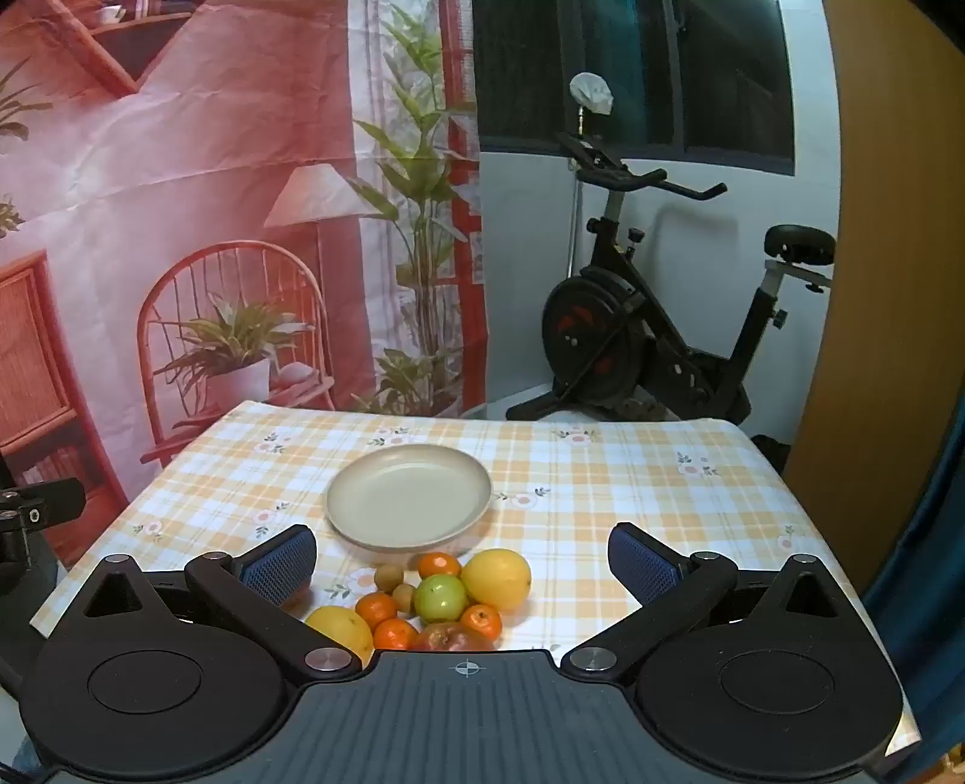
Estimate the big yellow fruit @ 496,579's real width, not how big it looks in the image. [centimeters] roughly 6.1 centimeters
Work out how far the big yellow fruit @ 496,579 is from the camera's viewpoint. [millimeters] roughly 370 millimeters
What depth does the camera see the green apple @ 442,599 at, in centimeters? roughly 36.6 centimeters
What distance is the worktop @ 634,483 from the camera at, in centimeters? roughly 54.6 centimeters
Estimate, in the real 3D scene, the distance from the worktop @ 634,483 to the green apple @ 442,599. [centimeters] roughly 30.7 centimeters
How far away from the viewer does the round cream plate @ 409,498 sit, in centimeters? roughly 54.1 centimeters
